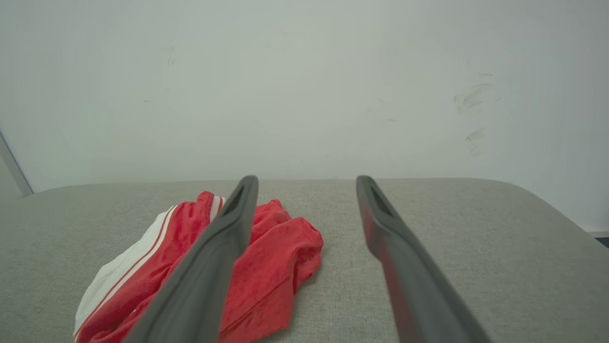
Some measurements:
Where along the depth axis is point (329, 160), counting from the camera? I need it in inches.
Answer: About 26.6 in.
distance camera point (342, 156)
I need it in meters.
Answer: 0.667 m.
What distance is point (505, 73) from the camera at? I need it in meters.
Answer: Roughly 0.539 m from the viewpoint.
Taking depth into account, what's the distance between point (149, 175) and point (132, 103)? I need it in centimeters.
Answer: approx 22.1 cm
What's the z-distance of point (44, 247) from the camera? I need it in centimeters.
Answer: Depth: 34.7 cm.
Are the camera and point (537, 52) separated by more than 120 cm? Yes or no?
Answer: no
